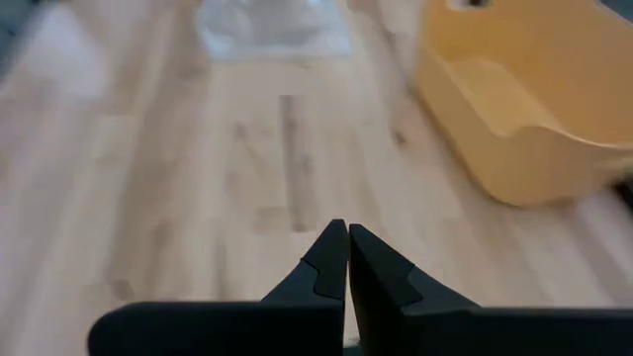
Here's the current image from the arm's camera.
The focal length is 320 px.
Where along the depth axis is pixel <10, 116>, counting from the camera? ~37.4 cm
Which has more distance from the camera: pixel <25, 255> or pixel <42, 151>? Pixel <42, 151>
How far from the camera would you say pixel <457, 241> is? ~30.3 cm
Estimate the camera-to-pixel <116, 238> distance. ~29.2 cm
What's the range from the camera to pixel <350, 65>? ~45.4 cm
